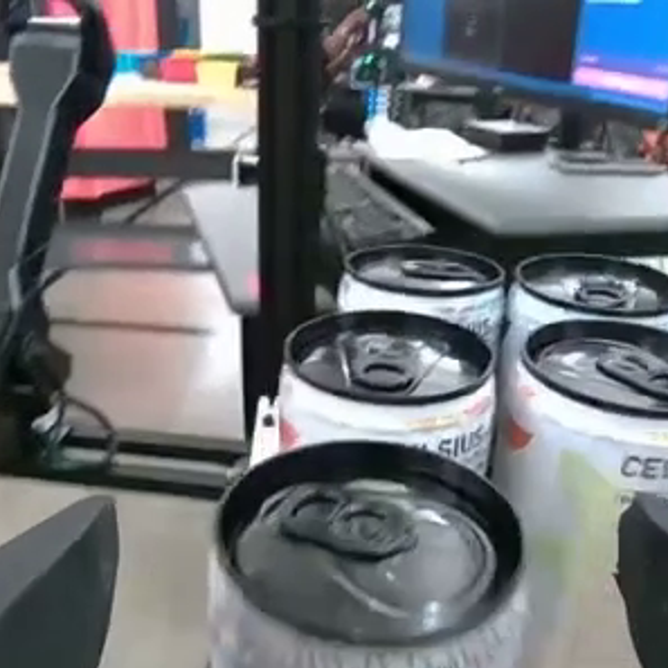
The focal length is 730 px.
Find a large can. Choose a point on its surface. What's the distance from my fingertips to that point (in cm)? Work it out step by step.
Where the fingertips would meet: pixel (375, 534), depth ≈ 10.9 cm
Large can: pixel (365, 608), depth ≈ 11.2 cm
Ahead = object depth − fingertip depth = 11.2 − 10.9 = 0.3 cm
Right of the fingertips ≈ -0.1 cm
Down from the fingertips ≈ 1.2 cm
Total distance = √(ahead² + right² + down²) = √(0.3² + (-0.1)² + 1.2²) = 1.2 cm
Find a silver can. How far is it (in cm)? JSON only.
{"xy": [619, 394], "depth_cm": 17.2}
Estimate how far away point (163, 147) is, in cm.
277.9
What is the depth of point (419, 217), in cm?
108.4
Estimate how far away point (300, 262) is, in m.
0.498
